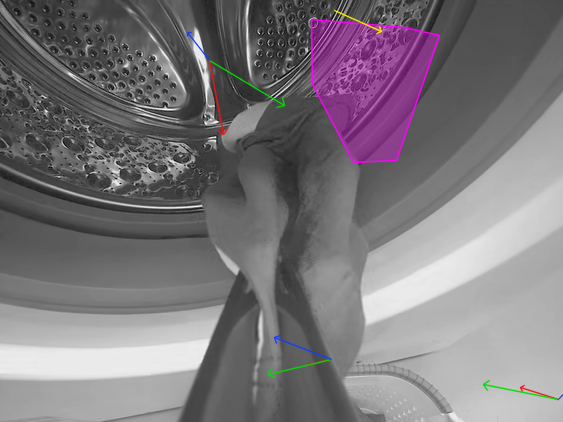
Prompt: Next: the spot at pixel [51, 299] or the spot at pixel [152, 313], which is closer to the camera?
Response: The spot at pixel [51, 299]

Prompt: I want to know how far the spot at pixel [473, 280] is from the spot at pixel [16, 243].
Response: About 22.5 cm

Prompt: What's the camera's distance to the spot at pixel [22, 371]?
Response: About 14.5 cm

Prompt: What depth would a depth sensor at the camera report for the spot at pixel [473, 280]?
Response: About 16.1 cm

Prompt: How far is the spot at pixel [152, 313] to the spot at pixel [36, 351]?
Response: About 7.4 cm

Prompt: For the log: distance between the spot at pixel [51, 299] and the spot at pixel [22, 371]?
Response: About 8.2 cm

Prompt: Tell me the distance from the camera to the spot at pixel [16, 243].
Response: About 11.0 cm

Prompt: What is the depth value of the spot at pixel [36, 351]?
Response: About 14.8 cm

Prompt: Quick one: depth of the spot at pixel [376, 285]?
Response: About 16.9 cm

